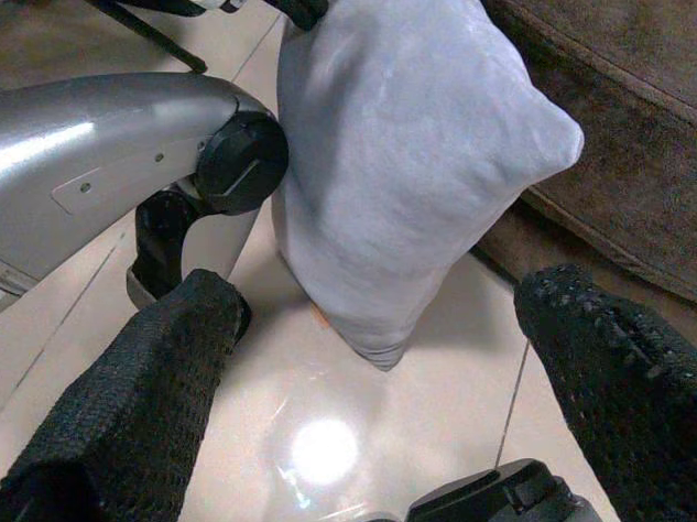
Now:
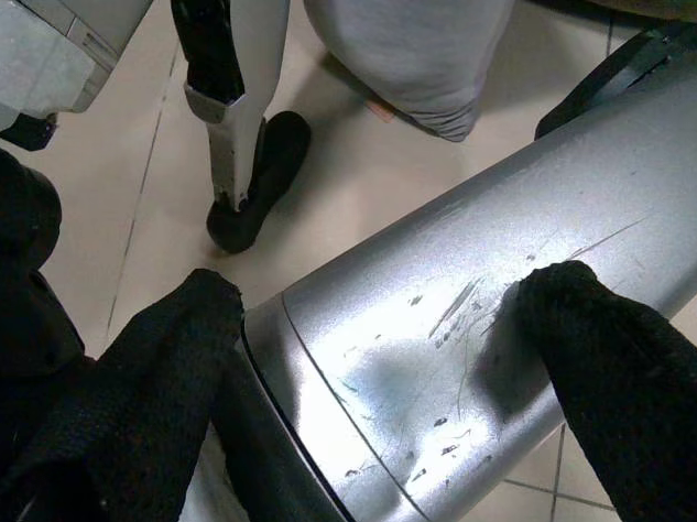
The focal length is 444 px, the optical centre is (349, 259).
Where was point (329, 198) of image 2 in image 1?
[248, 388]
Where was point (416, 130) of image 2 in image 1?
[346, 346]
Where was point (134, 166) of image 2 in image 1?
[67, 297]
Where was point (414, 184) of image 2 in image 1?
[332, 398]
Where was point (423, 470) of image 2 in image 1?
out of view
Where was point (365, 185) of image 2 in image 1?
[285, 385]
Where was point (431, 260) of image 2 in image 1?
out of view
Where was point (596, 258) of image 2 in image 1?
out of view
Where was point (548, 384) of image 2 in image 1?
out of view
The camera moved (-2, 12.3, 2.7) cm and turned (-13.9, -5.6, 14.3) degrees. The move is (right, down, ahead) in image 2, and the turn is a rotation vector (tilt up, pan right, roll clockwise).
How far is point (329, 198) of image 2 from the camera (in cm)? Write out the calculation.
In image 1: (248, 388)
Lens distortion: small
Without the rotation = (248, 388) rotated by (13.9, 5.6, -14.3) degrees = (316, 291)
Parallax in y = 291 - 198 = 93 px
Pixels from centre = 291 - 259 = 32 px
Depth = (focal length × move down - pixels from centre × move ahead) / parallax = (444 × 12.3 - 32 × 2.7) / 93 = (5461.2 - 86.4) / 93 = 5374.8 / 93 = 57.8 cm
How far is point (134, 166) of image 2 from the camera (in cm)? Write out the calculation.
In image 1: (67, 297)
Lens distortion: small
Without the rotation = (67, 297) rotated by (13.9, 5.6, -14.3) degrees = (130, 250)
Parallax in y = 250 - 166 = 84 px
Pixels from centre = 250 - 259 = -9 px
Depth = (focal length × move down - pixels from centre × move ahead) / parallax = (444 × 12.3 - (-9) × 2.7) / 84 = (5461.2 - (-24.3)) / 84 = 5485.5 / 84 = 65.3 cm
